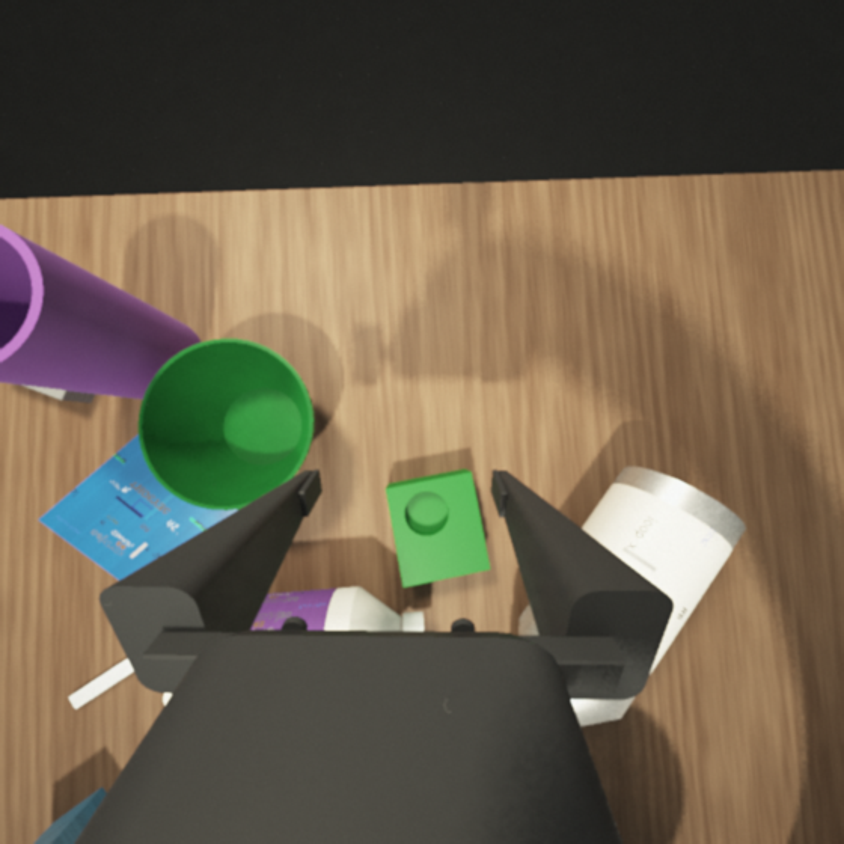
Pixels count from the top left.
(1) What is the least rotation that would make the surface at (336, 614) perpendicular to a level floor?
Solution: roughly 30°
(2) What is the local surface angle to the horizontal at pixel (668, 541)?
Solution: roughly 25°
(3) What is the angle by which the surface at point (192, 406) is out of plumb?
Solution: roughly 27°
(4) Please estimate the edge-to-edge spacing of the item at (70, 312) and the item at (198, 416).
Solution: roughly 1.1 cm
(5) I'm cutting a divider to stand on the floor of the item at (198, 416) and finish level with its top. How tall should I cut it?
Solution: roughly 4.6 cm
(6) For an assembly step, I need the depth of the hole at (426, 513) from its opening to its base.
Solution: roughly 0.8 cm
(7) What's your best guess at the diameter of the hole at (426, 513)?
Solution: roughly 3.0 cm
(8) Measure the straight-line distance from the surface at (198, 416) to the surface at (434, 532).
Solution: roughly 18.3 cm
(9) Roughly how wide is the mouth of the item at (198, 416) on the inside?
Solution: roughly 9.9 cm
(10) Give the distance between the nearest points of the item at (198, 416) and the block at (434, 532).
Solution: roughly 5.6 cm
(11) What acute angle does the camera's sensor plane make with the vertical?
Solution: roughly 87°
